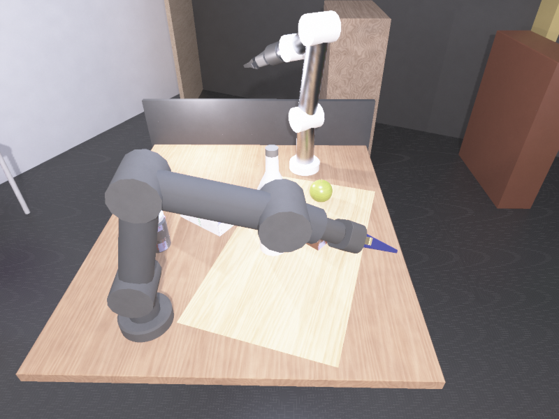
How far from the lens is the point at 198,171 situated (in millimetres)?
1369

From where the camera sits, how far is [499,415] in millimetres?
1384

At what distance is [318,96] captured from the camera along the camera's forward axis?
46.70 inches

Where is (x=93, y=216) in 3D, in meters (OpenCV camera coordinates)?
(-1.126, 0.040, 2.333)

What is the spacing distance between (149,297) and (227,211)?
265mm

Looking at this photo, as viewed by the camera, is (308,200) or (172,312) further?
(308,200)

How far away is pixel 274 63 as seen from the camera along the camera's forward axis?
1.349 metres

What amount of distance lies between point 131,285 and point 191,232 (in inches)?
14.98

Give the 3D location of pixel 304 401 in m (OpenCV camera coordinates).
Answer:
(0.092, 0.713, 1.428)

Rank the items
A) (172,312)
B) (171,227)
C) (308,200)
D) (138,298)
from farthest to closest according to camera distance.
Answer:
1. (308,200)
2. (171,227)
3. (172,312)
4. (138,298)

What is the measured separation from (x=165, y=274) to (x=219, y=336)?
24.0 centimetres

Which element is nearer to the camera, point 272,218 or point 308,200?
point 272,218

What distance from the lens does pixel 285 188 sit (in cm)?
64.7

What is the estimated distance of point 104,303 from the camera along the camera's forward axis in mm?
899

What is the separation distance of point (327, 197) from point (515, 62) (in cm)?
175.3

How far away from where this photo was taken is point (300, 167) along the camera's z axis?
1.321 meters

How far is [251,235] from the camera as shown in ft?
3.570

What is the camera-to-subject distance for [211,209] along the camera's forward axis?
623mm

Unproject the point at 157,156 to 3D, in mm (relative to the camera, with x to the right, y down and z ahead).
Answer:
(-209, -92, 659)

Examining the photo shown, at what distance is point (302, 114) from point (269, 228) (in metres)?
0.689

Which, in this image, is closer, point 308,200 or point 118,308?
point 118,308

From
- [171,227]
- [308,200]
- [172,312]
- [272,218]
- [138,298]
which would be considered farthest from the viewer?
[308,200]

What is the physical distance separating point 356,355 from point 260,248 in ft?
1.232
